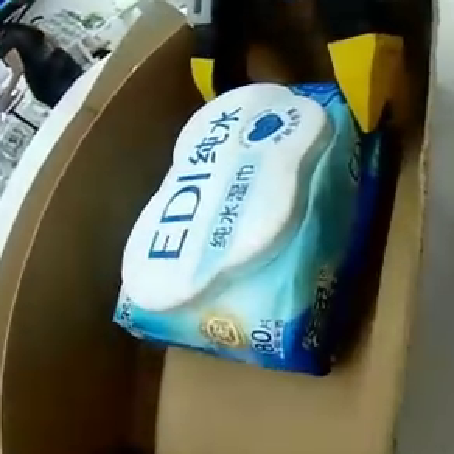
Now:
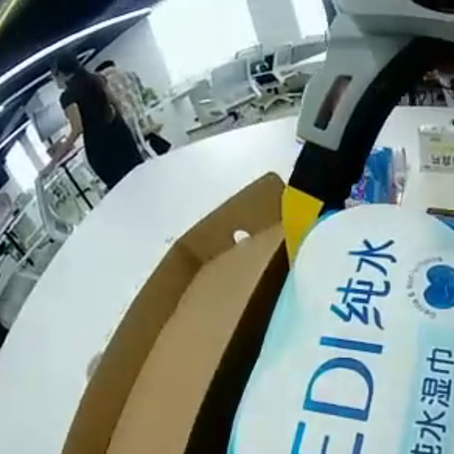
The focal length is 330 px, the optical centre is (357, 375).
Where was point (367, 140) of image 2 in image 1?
moved
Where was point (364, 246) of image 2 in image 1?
moved
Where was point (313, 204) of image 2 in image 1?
moved
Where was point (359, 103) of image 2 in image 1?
moved
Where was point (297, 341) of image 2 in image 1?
moved
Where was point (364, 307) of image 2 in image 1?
moved
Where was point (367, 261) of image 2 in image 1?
moved
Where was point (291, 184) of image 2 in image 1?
moved
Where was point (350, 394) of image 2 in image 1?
moved
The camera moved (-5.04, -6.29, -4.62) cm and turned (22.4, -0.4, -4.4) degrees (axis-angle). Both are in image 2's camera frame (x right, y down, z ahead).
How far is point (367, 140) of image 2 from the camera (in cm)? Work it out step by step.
Same point in image 1: it moved, so can't triangulate
Depth ≈ 11.1 cm
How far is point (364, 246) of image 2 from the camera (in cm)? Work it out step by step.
Same point in image 1: it moved, so can't triangulate
Depth ≈ 10.0 cm
